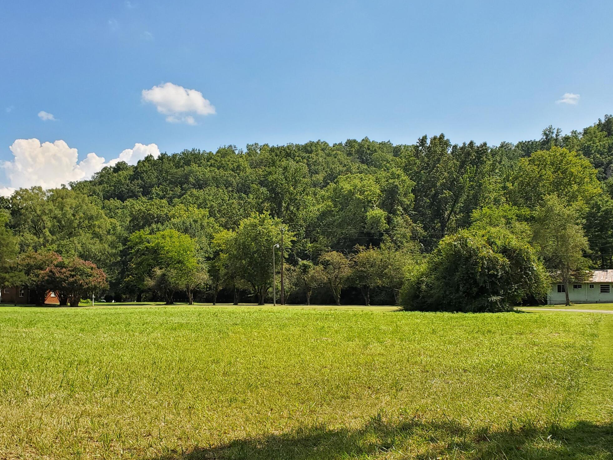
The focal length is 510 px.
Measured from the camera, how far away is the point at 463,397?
8.01 meters

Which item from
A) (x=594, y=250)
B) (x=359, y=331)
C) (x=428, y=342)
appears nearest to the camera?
(x=428, y=342)

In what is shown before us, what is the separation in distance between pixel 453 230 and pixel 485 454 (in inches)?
2938

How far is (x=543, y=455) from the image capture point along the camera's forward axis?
5.18 m

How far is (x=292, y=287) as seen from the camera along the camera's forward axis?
6598 centimetres

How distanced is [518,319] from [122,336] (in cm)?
1720

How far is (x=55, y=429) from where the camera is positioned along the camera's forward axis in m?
5.96

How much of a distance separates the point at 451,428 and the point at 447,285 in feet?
95.4

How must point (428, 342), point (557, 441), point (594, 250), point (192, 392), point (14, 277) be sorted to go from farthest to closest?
point (594, 250) > point (14, 277) > point (428, 342) > point (192, 392) > point (557, 441)

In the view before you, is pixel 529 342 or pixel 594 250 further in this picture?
pixel 594 250

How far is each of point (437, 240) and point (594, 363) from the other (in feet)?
219

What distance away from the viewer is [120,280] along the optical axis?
244 feet

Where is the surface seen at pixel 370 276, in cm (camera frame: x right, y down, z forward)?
(761, 570, 6092)

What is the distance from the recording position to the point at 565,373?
10.1m

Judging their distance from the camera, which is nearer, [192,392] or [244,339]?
[192,392]

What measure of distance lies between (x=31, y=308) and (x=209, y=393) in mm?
43455

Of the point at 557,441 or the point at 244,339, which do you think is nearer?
the point at 557,441

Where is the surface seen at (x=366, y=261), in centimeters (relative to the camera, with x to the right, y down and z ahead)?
(715, 382, 6089)

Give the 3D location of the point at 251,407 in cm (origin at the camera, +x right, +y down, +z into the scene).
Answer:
(-80, 257, 719)

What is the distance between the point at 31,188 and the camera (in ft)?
245

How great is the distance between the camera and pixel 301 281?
214ft

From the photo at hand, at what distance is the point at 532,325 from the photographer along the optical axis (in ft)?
68.3

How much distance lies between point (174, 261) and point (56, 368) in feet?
184
